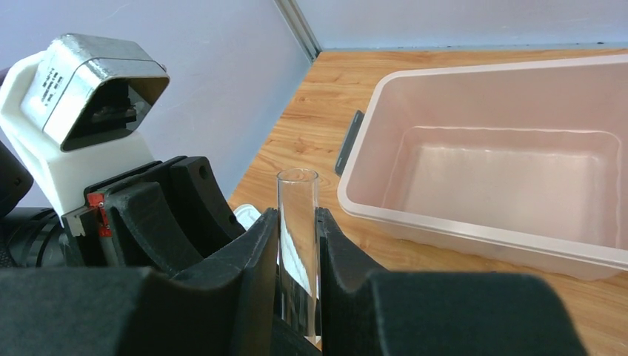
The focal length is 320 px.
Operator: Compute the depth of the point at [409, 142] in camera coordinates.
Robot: Approximately 51.4 centimetres
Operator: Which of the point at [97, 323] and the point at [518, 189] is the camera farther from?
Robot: The point at [518, 189]
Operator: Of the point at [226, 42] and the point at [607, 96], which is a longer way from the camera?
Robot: The point at [226, 42]
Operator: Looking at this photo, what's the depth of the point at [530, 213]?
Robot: Approximately 40.1 centimetres
